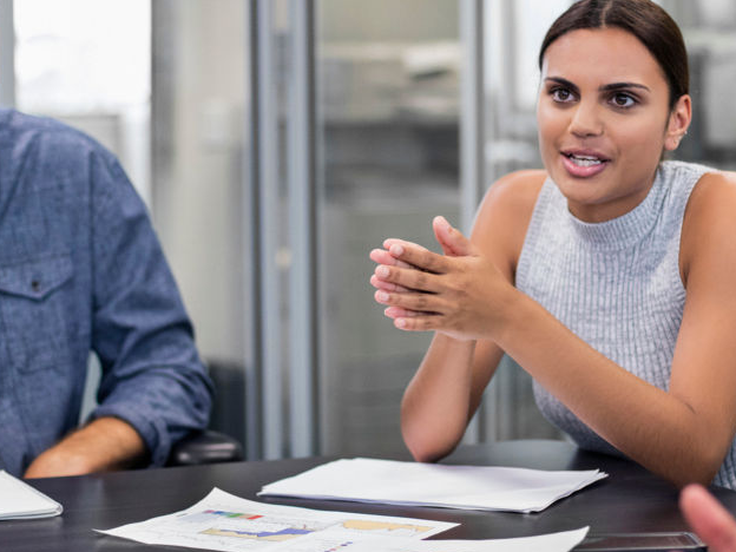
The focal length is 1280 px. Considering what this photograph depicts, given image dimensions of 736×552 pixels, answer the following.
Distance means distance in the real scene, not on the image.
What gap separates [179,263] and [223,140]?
0.41 m

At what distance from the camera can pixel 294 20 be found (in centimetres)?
398

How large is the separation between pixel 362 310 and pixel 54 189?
1944 mm

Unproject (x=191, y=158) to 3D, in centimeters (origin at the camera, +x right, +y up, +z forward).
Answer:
(-55, 37, 398)

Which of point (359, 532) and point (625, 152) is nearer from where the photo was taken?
point (359, 532)

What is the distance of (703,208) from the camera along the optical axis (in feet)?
6.32

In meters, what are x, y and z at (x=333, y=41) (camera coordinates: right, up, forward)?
(-0.11, 0.74, 4.06)

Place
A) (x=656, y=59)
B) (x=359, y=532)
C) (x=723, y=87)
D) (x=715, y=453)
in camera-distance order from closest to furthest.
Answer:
(x=359, y=532)
(x=715, y=453)
(x=656, y=59)
(x=723, y=87)

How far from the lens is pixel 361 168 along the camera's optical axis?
4.12m

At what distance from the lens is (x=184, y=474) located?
1770 mm

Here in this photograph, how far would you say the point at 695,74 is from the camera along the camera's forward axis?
3.74 m

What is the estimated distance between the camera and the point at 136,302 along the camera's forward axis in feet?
7.58

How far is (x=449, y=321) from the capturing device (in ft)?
5.58

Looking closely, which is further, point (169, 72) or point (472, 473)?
point (169, 72)

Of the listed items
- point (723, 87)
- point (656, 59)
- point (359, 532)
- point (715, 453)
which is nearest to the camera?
point (359, 532)

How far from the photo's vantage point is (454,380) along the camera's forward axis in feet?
6.40

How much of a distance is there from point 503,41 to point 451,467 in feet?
8.39

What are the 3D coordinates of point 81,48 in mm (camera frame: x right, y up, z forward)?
(-836, 664, 3749)

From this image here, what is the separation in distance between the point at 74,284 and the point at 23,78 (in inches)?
61.8

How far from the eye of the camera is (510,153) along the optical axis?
411 centimetres

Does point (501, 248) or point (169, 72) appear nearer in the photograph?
point (501, 248)

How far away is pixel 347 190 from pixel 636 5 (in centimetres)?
217

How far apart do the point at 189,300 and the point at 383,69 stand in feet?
3.18
